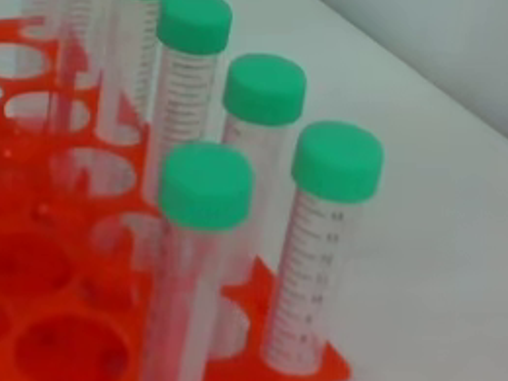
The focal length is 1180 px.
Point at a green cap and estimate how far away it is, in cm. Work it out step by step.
Pixel: (208, 176)
Opposite edges: (160, 181), (251, 192)
Span in the image = sqrt((251 - 160)^2 + (192 - 181)^2) = 92 px
Actual span: about 1.9 cm
Depth = focal length * actual span / span in the image = 1180 * 1.9 / 92 = 24.4 cm
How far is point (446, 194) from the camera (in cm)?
47.9
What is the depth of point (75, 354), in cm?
30.1
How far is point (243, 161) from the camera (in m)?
0.255
